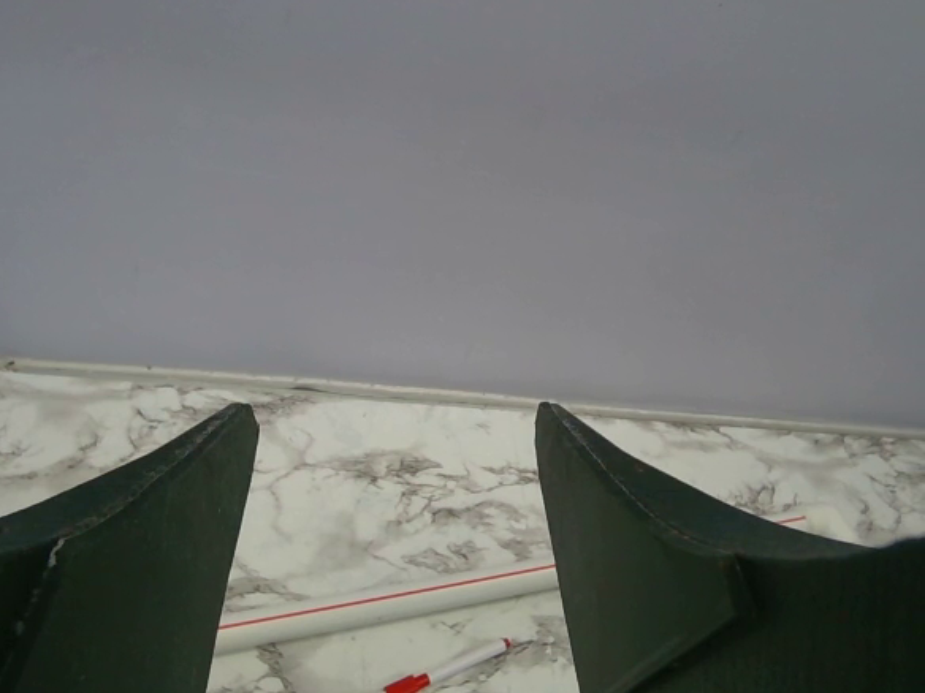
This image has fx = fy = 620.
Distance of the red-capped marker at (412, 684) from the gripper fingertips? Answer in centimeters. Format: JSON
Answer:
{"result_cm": 37.8}
